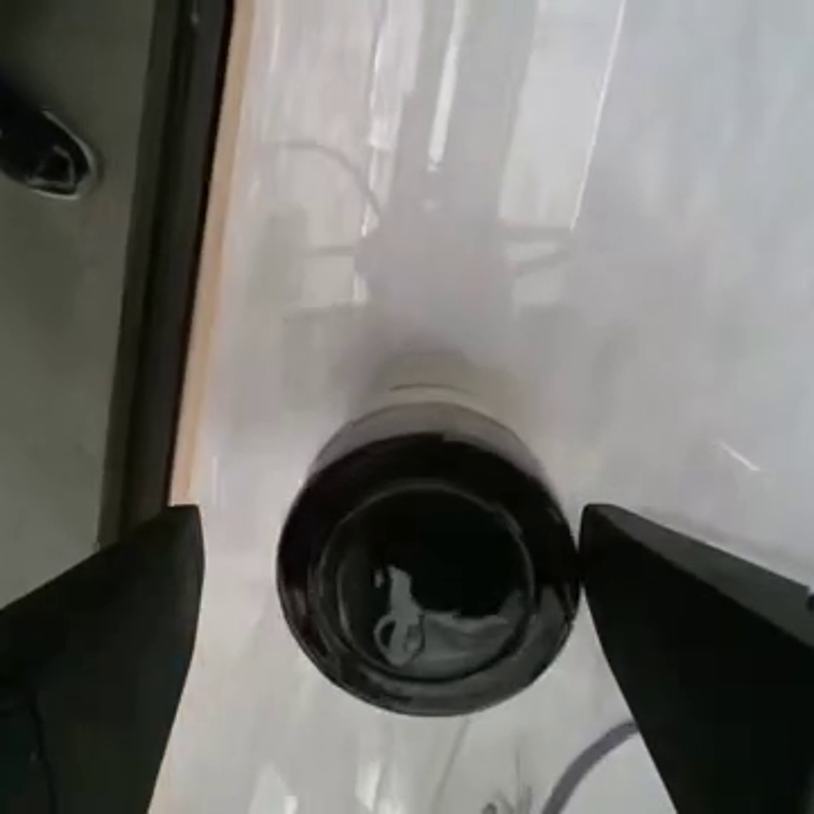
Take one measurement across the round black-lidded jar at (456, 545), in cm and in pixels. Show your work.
Real span ~ 4.3 cm
Opposite edges: (293, 628), (552, 498)
Span in the image = sqrt((552 - 293)**2 + (628 - 498)**2) = 290 px
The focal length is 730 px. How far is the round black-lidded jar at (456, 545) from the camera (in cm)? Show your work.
Distance = focal length * real span / span in the image = 730 * 4.3 / 290 = 10.8 cm
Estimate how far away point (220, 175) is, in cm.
20.7
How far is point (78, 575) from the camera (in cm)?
8.2
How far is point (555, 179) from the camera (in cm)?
19.4
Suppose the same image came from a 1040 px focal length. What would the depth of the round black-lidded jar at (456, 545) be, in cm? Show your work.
Distance = focal length * real span / span in the image = 1040 * 4.3 / 290 = 15.4 cm
